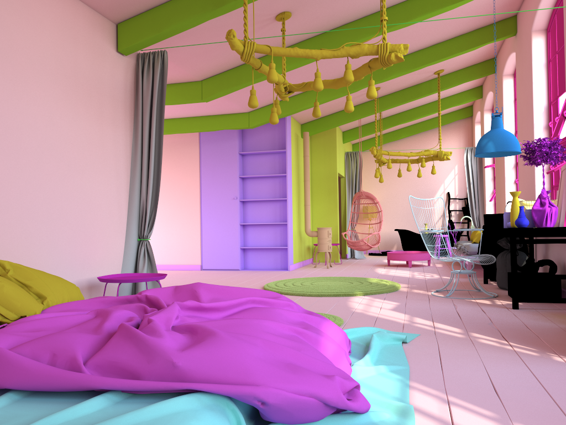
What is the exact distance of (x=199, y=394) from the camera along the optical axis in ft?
6.04

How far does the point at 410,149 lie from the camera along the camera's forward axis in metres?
14.2

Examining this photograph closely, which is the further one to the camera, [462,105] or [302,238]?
[462,105]

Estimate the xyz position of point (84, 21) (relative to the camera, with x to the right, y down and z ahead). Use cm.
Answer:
(-181, -179, 447)

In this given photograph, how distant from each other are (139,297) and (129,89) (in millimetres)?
2936

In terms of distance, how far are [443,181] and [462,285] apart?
7582mm

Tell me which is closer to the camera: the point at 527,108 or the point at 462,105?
the point at 527,108

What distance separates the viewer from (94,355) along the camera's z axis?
6.51 ft

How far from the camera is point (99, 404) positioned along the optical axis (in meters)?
1.79

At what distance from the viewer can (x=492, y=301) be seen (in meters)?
5.43

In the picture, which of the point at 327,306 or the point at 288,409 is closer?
the point at 288,409

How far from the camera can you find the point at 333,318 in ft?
14.6

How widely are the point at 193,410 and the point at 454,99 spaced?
11498 millimetres

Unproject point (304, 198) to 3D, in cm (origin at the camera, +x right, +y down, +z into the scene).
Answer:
(45, -41, 1015)

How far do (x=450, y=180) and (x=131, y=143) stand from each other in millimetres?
10754

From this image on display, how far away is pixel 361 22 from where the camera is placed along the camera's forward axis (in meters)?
6.32

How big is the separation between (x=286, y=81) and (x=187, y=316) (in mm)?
3281

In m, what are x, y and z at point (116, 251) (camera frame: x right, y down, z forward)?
(-1.66, 0.33, 4.88)

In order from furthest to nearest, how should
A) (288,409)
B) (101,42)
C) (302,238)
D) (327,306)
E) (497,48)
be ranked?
(302,238), (497,48), (327,306), (101,42), (288,409)

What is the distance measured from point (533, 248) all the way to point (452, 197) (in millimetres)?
7258

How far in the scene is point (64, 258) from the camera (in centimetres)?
416

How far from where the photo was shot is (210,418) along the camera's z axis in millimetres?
1788

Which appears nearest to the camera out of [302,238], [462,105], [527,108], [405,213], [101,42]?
[101,42]
